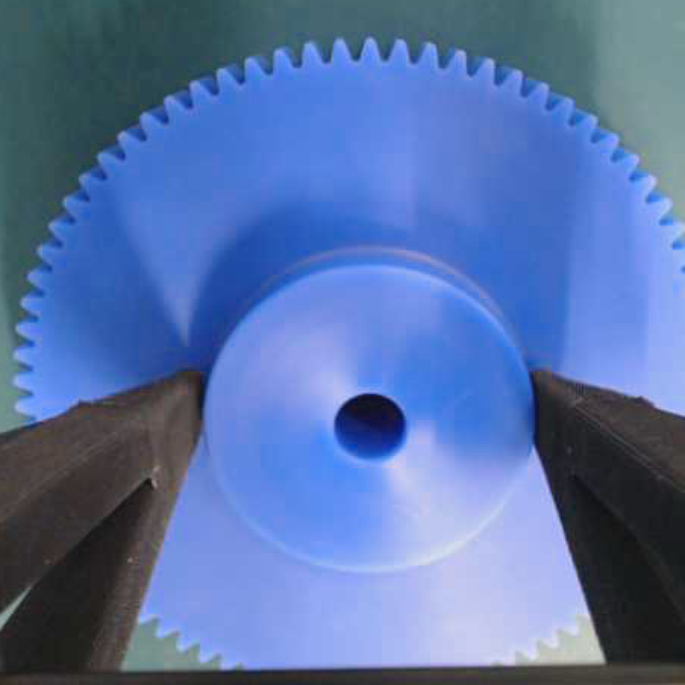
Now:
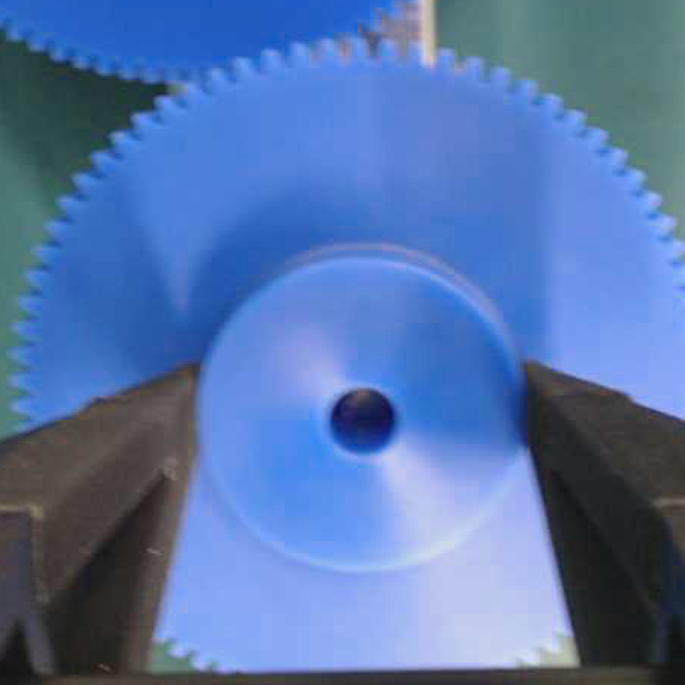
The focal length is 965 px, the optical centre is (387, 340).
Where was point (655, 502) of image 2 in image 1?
on the gripper
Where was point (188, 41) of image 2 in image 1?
out of view
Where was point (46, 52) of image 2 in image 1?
out of view
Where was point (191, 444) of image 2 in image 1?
moved
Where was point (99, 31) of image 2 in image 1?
out of view
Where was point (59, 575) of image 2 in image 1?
on the gripper
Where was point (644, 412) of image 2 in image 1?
on the gripper
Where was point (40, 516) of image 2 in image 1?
on the gripper
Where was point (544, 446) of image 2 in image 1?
on the gripper
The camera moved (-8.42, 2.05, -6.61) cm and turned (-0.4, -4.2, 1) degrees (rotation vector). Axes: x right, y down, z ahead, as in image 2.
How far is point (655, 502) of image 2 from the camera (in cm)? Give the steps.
In image 1: it moves with the camera, so can't triangulate
Depth by eye: about 10.1 cm
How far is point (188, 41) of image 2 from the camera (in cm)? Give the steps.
In image 1: out of view, so can't triangulate
Depth by eye: about 18.6 cm
